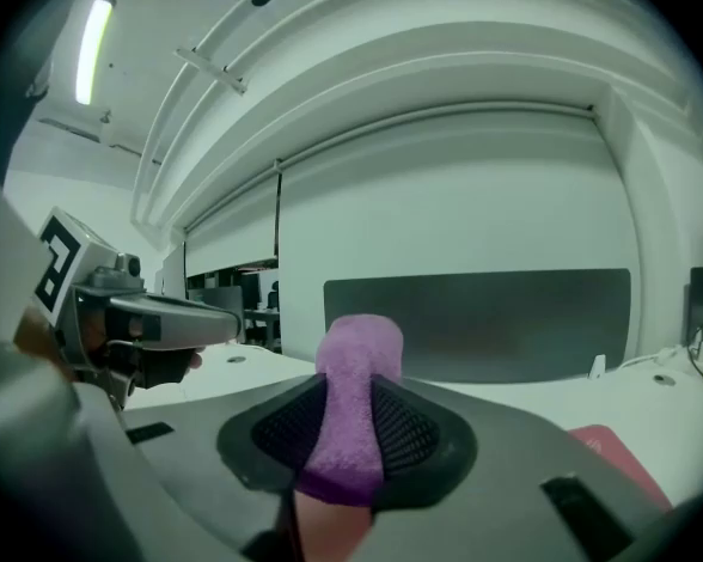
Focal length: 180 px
Query: Which is nearer to the camera, would you say: the surface at (196, 359) or the cloth near (353, 413)?
Result: the cloth near (353, 413)
Query: How far from the camera would you say the surface at (220, 170) is? (in m)
Result: approximately 0.941 meters
Query: Work out which of the surface at (446, 274) and the surface at (271, 309) is closer to the camera.
Result: the surface at (446, 274)
